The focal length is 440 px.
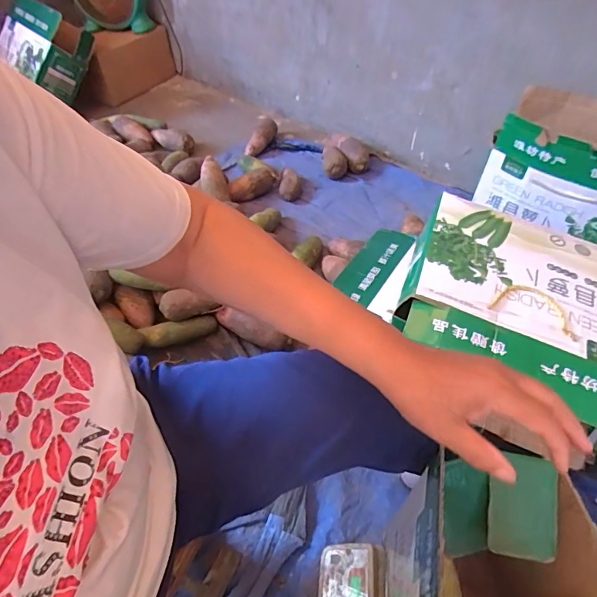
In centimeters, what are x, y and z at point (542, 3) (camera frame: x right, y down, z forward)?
(53.6, -64.8, 96.3)

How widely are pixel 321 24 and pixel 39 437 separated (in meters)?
1.399

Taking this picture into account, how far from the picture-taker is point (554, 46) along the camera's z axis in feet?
3.290

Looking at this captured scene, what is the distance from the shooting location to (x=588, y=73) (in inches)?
39.17

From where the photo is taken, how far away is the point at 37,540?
0.797 ft

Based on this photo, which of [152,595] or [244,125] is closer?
[152,595]

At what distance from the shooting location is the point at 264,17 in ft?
4.666

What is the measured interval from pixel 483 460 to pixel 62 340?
0.948 ft

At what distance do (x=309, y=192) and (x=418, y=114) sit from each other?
392mm

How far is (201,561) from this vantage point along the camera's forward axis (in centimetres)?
69.6

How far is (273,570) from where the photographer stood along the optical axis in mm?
674

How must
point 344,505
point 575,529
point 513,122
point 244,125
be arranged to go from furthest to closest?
point 244,125 > point 513,122 > point 344,505 > point 575,529

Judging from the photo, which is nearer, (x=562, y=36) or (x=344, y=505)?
(x=344, y=505)

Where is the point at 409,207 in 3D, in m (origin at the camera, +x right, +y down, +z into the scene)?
(0.313, -0.256, 1.230)

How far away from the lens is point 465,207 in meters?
0.775

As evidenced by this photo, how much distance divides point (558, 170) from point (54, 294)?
3.251ft

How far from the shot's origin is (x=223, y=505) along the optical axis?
44.1 centimetres

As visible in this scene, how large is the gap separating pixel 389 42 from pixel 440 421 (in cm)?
123.4

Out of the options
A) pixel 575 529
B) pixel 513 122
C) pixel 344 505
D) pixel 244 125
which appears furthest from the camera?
pixel 244 125

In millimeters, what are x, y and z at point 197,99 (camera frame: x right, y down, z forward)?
(-390, -770, 1700)

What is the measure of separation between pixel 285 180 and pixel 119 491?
1.121 metres

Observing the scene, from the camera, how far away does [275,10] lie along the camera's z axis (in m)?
1.384

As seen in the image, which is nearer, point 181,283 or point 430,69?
point 181,283
